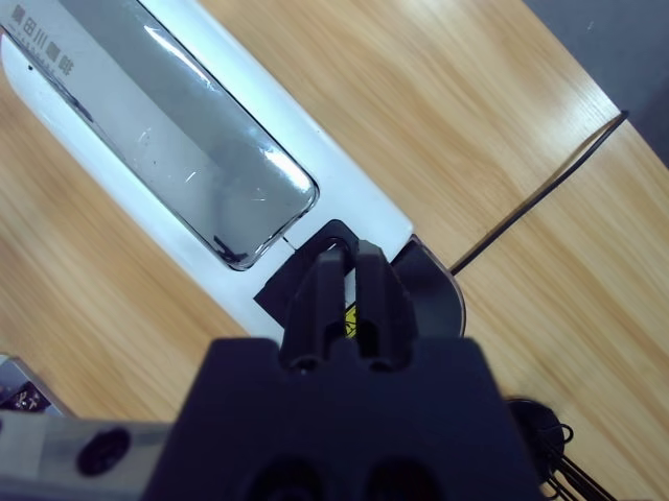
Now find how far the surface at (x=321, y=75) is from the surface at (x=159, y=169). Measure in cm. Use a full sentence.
The vector from the surface at (x=159, y=169) to the surface at (x=321, y=75) has a length of 27.6 cm.
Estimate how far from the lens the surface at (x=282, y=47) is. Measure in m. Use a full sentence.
From the lens, the surface at (x=282, y=47) is about 0.337 m away.
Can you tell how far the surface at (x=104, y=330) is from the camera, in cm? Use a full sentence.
The range from the camera to the surface at (x=104, y=330) is 33.9 cm.
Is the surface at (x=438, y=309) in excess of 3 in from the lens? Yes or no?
Yes
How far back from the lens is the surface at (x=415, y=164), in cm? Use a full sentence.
Looking through the camera, the surface at (x=415, y=164) is about 34.4 cm away.
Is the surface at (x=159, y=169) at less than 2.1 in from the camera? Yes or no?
No
